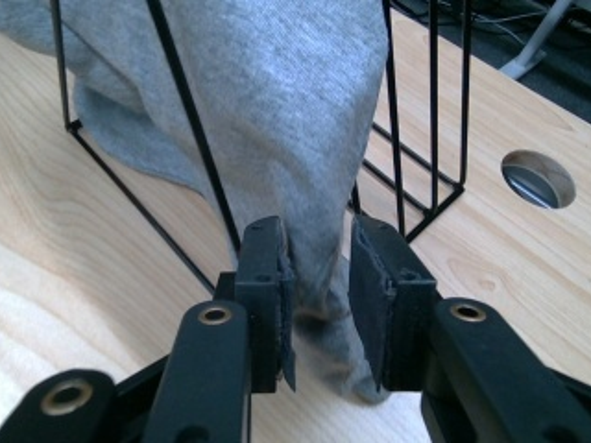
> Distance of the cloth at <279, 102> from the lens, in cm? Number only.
12.1
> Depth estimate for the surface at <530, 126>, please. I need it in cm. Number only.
30.0
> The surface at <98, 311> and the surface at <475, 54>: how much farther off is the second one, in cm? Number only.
131.6
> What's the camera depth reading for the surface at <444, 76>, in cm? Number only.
32.0
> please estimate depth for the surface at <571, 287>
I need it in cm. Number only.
23.0
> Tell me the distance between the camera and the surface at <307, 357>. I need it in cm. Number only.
18.5
